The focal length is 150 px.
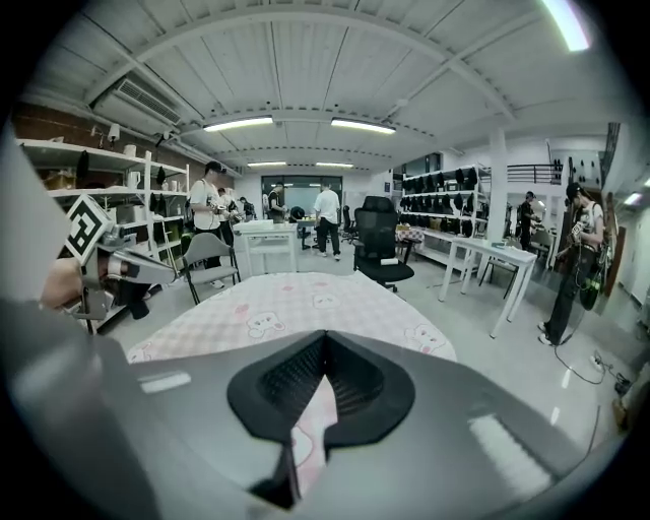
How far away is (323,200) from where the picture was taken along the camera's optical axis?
2.998 m

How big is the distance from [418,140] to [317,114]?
2292 mm

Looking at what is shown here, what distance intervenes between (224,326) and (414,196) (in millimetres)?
3815

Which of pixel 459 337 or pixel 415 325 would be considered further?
pixel 459 337

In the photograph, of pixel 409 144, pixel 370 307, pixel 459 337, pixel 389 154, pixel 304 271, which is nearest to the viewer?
pixel 370 307

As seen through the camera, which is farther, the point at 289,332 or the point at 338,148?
the point at 338,148

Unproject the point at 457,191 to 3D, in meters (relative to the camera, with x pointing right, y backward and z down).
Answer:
(2.132, -1.973, -1.035)

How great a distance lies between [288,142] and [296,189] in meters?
1.833

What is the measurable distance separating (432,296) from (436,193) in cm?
199.7

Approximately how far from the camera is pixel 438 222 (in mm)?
2605

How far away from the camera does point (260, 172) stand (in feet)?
16.005

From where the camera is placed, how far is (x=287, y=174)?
16.451 feet

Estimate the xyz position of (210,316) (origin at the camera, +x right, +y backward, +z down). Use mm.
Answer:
(-303, -320, 161)

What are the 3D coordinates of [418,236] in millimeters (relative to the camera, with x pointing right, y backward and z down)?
(1806, -2783, -358)

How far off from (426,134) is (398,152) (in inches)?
53.13

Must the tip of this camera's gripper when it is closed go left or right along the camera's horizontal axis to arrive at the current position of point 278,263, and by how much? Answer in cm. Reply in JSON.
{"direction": "left", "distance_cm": 85.0}

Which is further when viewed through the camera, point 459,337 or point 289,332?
point 459,337

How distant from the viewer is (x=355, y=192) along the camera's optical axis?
18.312 ft

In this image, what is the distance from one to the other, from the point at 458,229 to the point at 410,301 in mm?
1622

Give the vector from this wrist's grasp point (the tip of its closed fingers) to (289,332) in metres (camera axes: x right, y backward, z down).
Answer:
(-0.076, -0.195, 0.116)

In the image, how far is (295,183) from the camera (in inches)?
202.85

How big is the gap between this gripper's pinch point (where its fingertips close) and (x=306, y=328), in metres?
0.240

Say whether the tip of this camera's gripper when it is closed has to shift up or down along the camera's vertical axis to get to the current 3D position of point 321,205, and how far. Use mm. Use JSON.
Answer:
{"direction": "up", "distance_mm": 1044}

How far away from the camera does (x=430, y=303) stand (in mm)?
1547

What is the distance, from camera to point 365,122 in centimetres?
207.6

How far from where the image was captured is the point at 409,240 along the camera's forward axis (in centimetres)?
141.6

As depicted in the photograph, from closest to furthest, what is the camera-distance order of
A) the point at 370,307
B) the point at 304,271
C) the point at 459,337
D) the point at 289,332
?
the point at 289,332 < the point at 370,307 < the point at 459,337 < the point at 304,271
